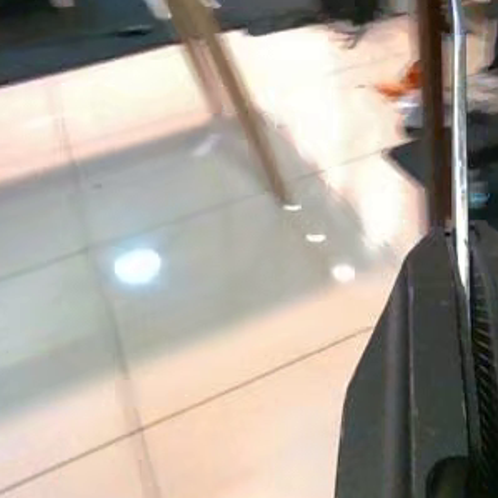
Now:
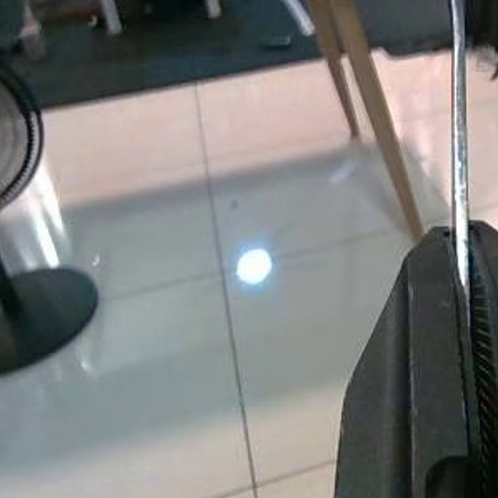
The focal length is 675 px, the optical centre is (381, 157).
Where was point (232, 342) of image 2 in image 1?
[106, 310]
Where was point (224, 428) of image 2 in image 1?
[105, 387]
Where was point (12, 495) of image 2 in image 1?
out of view
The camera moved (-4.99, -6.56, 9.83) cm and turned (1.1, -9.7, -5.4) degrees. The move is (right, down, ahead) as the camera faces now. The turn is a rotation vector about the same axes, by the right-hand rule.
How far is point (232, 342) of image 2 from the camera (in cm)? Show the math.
Same point in image 1: (106, 310)
Lens distortion: small
Without the rotation = (106, 310) rotated by (-1.1, 9.7, 5.4) degrees = (218, 295)
Disparity in y = 295 - 342 = -47 px
Pixels from centre = 295 - 157 = 138 px
Depth = (focal length * move down - pixels from centre * move ahead) / disparity = (675 * (-6.56) - 138 * 9.83) / (-47) = (-4428 - 1356.54) / (-47) = -5784.54 / (-47) = 123.1 cm
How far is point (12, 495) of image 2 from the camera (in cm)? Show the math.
Same point in image 1: out of view, so can't triangulate
Depth ≈ 98.2 cm
